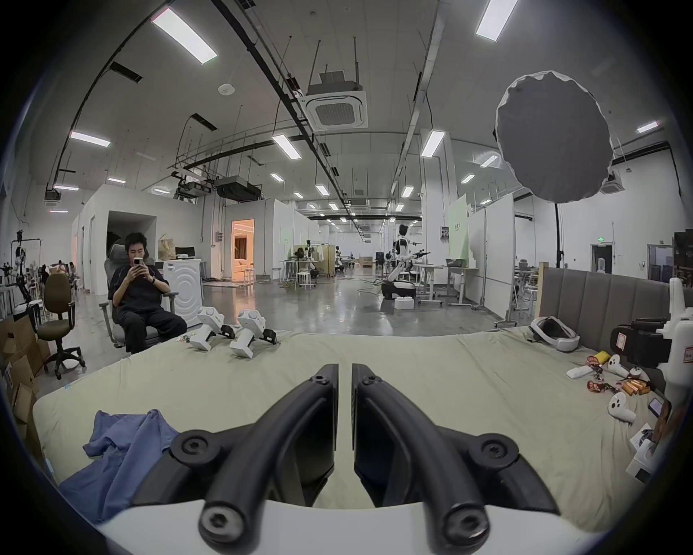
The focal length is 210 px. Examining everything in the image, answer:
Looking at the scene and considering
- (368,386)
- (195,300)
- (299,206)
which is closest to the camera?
(368,386)

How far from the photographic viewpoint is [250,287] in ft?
18.391

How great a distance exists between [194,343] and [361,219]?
7.051 meters

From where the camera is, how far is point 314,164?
6.451m

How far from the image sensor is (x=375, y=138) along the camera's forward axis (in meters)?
5.584

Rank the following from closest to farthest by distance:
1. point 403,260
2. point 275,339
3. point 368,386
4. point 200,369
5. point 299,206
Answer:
point 368,386 < point 200,369 < point 275,339 < point 403,260 < point 299,206

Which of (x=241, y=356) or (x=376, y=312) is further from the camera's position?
(x=376, y=312)

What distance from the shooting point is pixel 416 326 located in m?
2.550

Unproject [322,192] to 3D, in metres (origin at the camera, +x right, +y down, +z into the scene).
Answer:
(-0.883, -3.259, 7.327)

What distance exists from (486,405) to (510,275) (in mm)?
2598

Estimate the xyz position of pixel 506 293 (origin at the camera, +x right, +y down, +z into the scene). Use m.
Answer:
(2.230, 0.207, 2.285)

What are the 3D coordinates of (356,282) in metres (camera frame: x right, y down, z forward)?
(0.325, 0.125, 6.248)

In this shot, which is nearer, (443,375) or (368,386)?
(368,386)

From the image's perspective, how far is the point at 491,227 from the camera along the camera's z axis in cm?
273.0

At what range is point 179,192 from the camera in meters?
4.959

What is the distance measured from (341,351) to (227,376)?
440 millimetres

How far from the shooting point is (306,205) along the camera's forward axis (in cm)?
767.6

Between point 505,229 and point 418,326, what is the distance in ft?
6.145

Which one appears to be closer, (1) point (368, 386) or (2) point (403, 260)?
(1) point (368, 386)

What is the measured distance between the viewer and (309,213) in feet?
24.979

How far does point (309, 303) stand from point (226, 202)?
5766 mm

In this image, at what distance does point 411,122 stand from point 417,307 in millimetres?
4271

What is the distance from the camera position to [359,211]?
758.1cm
